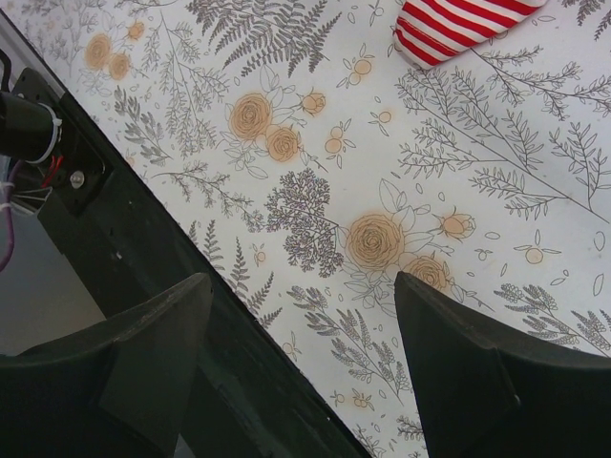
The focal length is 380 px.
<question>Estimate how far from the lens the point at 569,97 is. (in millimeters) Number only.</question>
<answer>221</answer>
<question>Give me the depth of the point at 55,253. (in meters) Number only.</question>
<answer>0.401</answer>
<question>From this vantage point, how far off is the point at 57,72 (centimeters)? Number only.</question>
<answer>41.9</answer>
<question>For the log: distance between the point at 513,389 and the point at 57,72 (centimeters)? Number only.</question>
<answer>51.9</answer>
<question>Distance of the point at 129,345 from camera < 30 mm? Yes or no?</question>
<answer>No.</answer>
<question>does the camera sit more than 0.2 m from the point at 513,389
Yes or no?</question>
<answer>No.</answer>
